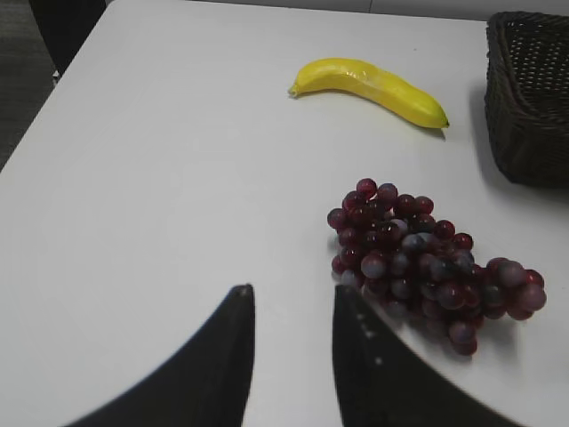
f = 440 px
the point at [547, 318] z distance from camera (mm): 337
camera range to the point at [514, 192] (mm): 413
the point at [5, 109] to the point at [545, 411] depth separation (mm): 1308
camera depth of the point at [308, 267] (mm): 366
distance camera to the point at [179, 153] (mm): 449
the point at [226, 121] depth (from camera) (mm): 478
